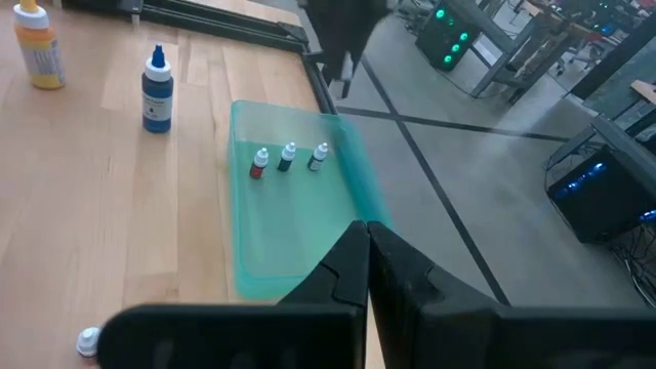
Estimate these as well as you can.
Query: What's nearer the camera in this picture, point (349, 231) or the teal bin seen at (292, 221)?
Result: point (349, 231)
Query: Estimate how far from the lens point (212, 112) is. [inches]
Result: 19.9
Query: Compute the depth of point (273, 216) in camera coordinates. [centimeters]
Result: 42.5
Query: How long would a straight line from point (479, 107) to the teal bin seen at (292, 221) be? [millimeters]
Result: 3292
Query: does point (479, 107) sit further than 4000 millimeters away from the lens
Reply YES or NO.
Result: NO
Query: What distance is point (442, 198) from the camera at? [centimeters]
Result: 207.5
